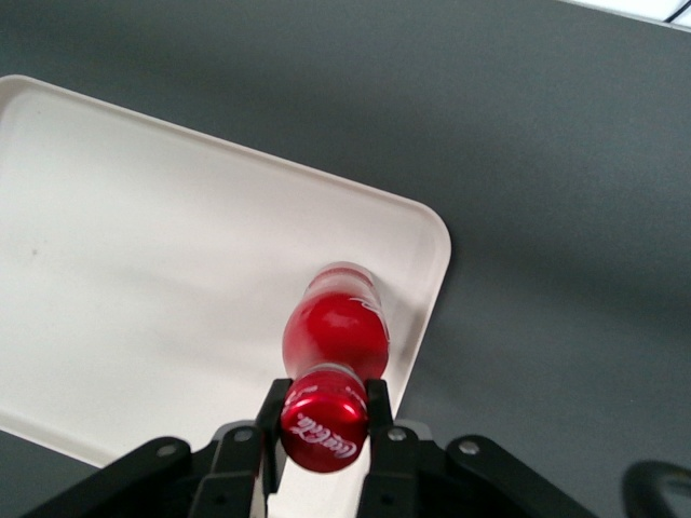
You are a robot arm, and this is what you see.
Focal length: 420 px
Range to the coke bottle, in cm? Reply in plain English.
It's about 17.5 cm away.
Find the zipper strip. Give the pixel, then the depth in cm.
The camera can't see the zipper strip from here.
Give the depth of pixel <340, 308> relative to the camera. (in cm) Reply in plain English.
About 18.7 cm from the camera.
